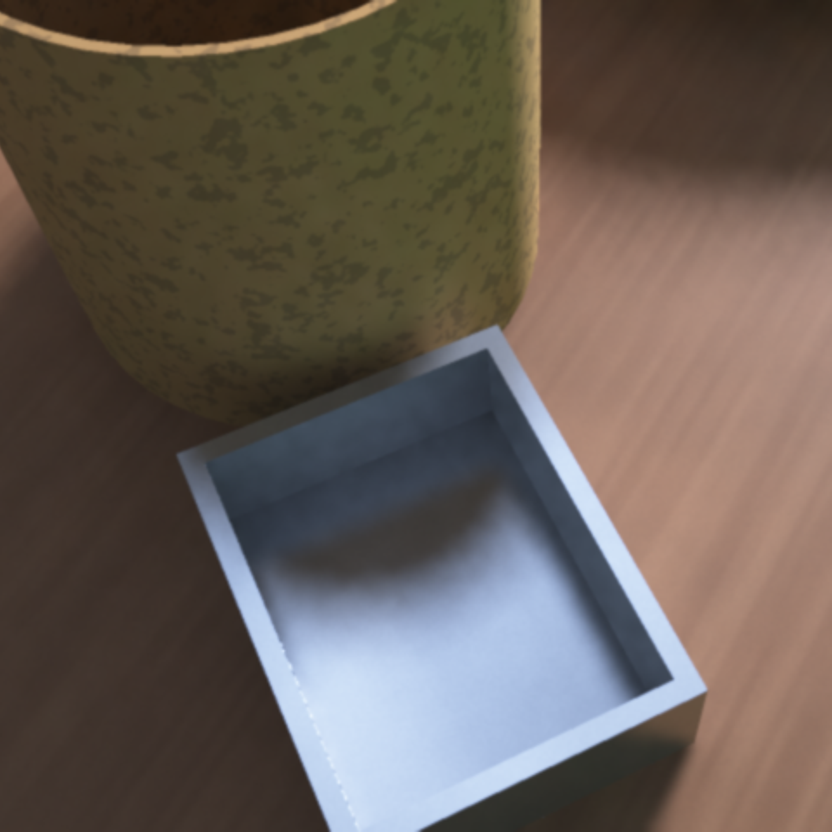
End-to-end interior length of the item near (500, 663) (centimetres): 7.7 cm
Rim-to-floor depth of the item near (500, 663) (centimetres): 2.4 cm
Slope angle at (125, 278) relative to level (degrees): 89 degrees
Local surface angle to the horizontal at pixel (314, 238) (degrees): 90 degrees
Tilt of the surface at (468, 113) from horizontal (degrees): 90 degrees
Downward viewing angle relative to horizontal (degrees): 58 degrees
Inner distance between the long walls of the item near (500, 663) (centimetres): 5.9 cm
